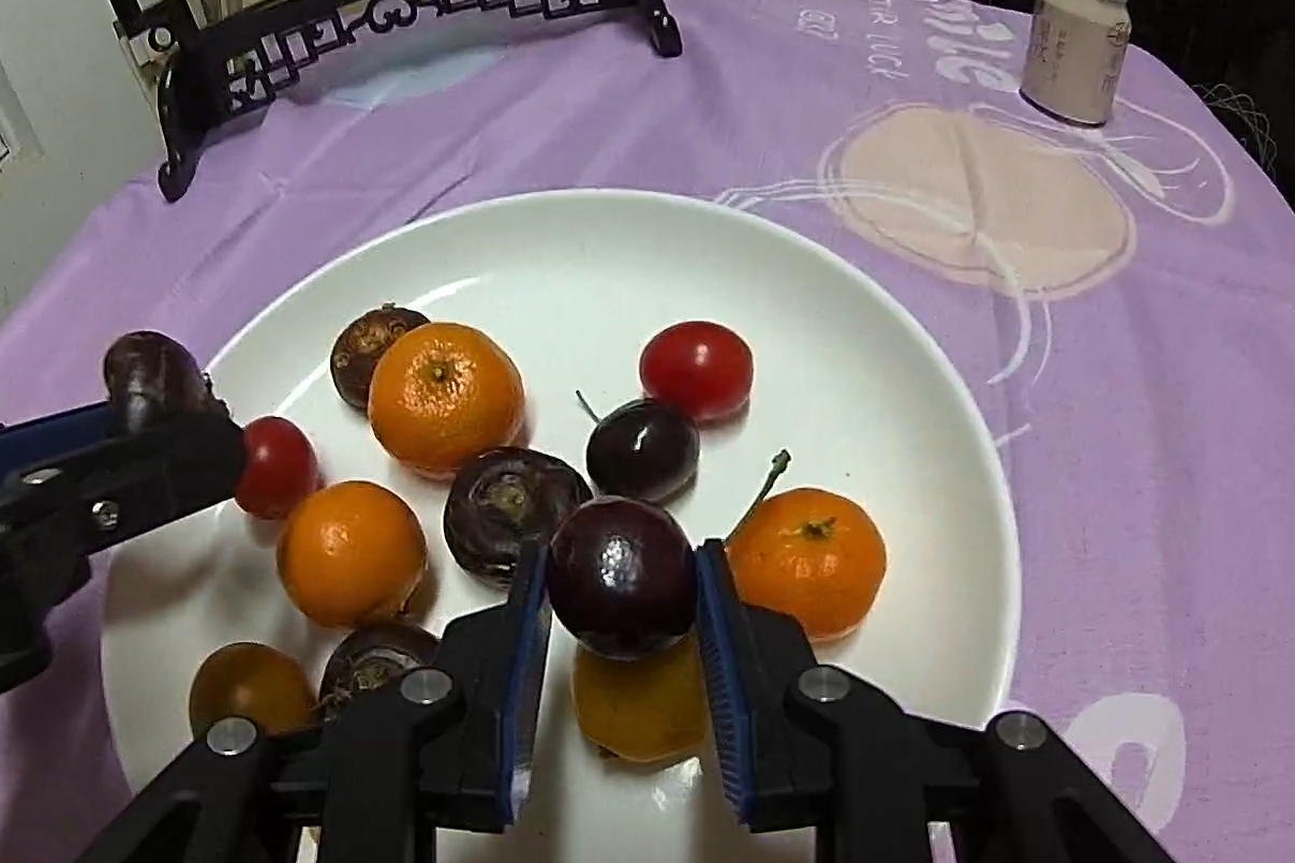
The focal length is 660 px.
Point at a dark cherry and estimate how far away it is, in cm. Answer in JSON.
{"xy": [641, 450], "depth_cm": 16.8}
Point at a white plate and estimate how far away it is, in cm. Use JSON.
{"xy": [592, 253], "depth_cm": 23.4}
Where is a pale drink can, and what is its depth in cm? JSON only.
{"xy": [1076, 49], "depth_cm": 28.2}
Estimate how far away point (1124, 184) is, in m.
0.267
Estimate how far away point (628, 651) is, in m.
0.112
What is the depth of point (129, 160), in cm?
102.6
